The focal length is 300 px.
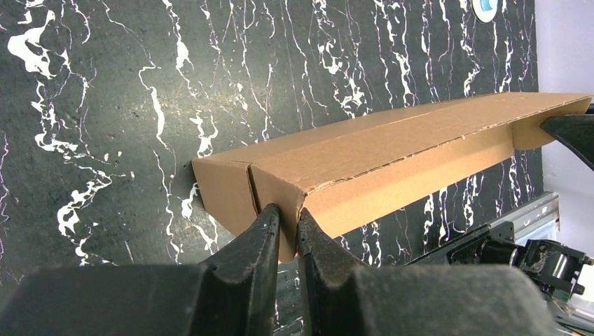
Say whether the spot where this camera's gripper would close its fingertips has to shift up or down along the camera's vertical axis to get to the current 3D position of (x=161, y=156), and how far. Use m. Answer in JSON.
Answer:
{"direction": "up", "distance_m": 0.033}

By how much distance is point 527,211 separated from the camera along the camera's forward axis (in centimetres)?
64.7

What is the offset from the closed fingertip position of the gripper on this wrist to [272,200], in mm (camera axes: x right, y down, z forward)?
(-7, -4, -4)

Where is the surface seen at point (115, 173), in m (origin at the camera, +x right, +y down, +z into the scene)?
(-0.171, 0.002, 0.293)

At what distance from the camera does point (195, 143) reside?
32.6 centimetres

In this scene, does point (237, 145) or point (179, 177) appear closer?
point (179, 177)

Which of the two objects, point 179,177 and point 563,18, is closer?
point 179,177

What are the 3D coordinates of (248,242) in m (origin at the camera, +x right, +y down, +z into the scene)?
(-0.013, 0.022, 0.092)

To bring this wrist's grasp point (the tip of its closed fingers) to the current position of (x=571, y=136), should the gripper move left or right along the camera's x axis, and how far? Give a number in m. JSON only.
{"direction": "right", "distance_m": 0.223}

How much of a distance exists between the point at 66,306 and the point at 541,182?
0.876 meters

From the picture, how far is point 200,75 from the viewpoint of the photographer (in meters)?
0.323

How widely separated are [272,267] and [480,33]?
0.621 metres

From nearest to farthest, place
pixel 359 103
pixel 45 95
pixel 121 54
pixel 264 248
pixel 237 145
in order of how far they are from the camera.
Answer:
pixel 264 248 → pixel 45 95 → pixel 121 54 → pixel 237 145 → pixel 359 103

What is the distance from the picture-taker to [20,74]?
25.6 centimetres

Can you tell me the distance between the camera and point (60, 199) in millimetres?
274

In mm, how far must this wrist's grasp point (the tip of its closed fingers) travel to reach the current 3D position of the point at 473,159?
181

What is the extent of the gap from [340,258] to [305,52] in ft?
1.134

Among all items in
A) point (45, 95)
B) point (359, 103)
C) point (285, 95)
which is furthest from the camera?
point (359, 103)

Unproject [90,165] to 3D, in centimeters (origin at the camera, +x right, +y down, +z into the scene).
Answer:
(-18.9, -0.5, 28.3)

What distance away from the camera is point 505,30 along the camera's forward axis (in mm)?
574

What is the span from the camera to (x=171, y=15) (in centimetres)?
30.7

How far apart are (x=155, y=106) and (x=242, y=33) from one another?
0.127 meters

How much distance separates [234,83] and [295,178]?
0.800 ft

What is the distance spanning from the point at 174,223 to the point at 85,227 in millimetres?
80

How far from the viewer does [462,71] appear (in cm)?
52.3

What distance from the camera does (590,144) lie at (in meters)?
0.230

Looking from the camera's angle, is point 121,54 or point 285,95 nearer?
point 121,54
